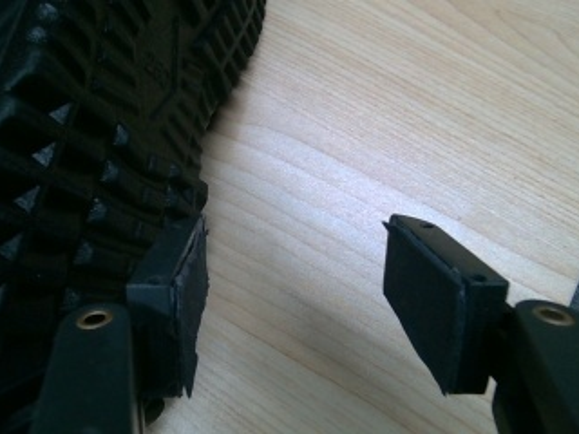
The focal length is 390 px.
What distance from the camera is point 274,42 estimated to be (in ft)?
0.595

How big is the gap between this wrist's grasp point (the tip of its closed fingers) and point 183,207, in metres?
0.038

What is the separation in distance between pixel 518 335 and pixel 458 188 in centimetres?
10.1

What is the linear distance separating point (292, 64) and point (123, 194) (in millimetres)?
111

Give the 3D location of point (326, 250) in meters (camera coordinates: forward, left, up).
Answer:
(0.149, -0.014, -0.013)

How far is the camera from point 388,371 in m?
0.135

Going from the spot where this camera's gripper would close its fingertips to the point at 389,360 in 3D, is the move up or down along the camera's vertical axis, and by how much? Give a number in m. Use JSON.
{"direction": "down", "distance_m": 0.042}

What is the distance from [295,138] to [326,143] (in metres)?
0.013

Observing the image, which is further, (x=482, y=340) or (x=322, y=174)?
(x=322, y=174)

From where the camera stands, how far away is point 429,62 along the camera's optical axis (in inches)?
6.95

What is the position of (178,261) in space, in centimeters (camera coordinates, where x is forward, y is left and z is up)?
(7.4, 2.1, -0.8)

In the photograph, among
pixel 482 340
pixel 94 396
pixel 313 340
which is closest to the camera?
pixel 94 396

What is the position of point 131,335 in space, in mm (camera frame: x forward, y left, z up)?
(59, 25, -18)

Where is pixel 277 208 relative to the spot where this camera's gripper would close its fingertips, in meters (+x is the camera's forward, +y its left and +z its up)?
(0.042, 0.006, 0.010)

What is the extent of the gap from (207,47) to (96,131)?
0.059 metres

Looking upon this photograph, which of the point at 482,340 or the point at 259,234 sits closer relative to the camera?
the point at 482,340

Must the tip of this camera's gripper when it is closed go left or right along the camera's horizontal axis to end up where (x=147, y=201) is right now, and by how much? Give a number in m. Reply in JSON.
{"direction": "left", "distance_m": 0.040}

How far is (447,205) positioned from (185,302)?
11.7 centimetres

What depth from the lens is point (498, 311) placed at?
0.230 feet

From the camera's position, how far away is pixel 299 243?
150 millimetres

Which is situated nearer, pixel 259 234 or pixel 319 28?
pixel 259 234

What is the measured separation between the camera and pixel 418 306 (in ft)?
0.275

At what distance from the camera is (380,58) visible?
17.8 centimetres

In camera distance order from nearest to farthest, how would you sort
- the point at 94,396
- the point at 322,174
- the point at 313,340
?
the point at 94,396 < the point at 313,340 < the point at 322,174

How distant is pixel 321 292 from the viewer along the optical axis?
0.144 metres

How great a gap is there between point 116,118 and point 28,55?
0.025 metres

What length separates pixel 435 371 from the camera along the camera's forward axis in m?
0.078
